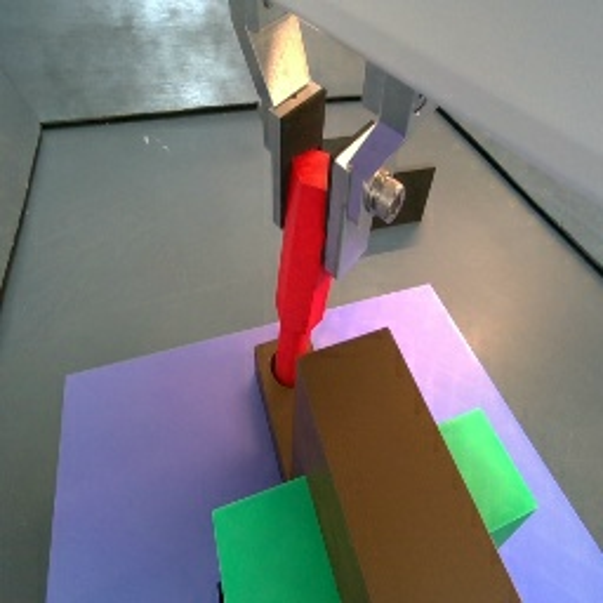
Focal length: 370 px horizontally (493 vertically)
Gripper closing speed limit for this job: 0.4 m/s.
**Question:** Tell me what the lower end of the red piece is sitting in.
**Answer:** A hole in a brown block

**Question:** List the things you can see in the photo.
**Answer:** A metal gripper, a red peg, brown blocks, green blocks and a lavender board on a grey surface are in view.

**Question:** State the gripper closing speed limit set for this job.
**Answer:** The gripper closing speed limit is 0.4 m/s.

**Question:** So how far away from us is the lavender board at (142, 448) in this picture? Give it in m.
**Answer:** 0.176

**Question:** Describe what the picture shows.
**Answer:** A metal gripper holds a red peg upright with its tip in a hole in a brown piece, beside a larger brown block and green blocks on a lavender board.

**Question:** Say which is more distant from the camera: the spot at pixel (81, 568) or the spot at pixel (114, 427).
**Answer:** spot at pixel (114, 427)

